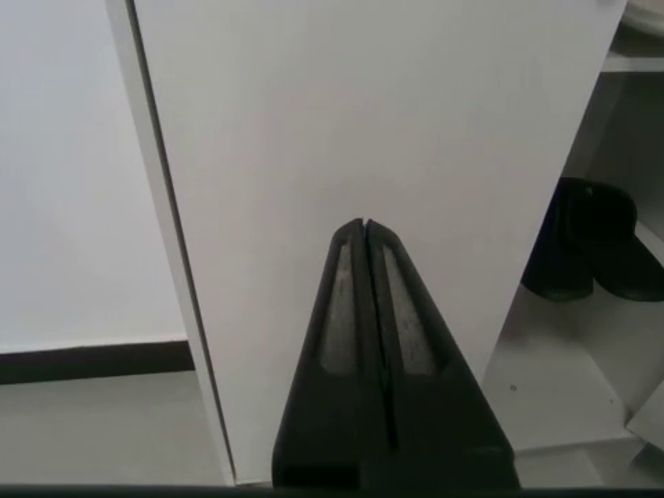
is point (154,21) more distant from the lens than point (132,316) No
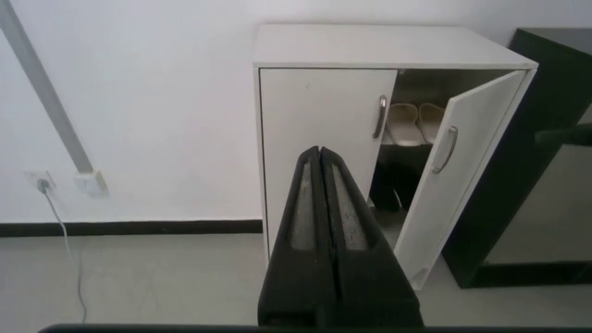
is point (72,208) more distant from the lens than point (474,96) Yes
